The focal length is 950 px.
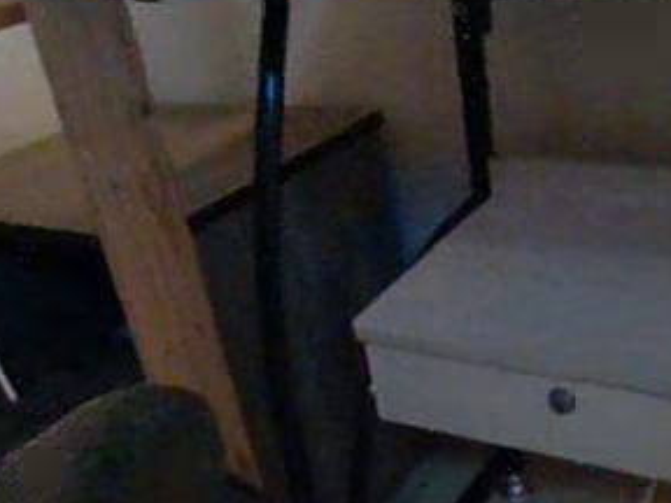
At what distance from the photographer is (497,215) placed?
2.770ft

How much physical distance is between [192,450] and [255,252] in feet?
1.700

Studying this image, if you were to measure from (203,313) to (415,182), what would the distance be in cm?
40.4

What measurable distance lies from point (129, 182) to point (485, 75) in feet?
1.338

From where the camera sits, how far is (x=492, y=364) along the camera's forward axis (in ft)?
2.078

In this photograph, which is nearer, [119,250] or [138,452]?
[138,452]

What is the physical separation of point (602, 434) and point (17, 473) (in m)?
0.572

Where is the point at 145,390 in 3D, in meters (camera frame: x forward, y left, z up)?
(0.096, 0.019, -0.014)

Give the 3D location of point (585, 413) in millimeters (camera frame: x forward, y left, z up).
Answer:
(601, -165, -107)

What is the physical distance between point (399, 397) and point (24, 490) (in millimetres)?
633

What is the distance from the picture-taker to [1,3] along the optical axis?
20.77 inches

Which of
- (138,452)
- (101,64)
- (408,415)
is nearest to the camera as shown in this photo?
(138,452)

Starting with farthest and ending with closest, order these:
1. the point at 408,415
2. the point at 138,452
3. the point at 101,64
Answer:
1. the point at 408,415
2. the point at 101,64
3. the point at 138,452

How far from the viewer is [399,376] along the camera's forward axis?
0.686m

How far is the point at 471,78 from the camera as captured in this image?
84.9 centimetres

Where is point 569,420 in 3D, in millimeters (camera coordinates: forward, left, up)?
(612, -157, -114)

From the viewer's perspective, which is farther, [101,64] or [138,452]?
[101,64]

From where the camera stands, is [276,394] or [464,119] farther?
[464,119]

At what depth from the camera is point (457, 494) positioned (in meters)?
0.979

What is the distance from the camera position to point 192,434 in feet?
0.318

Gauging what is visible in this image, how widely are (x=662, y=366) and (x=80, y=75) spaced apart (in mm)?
381

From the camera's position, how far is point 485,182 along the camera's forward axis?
0.870m

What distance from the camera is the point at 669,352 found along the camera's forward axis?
0.583 m
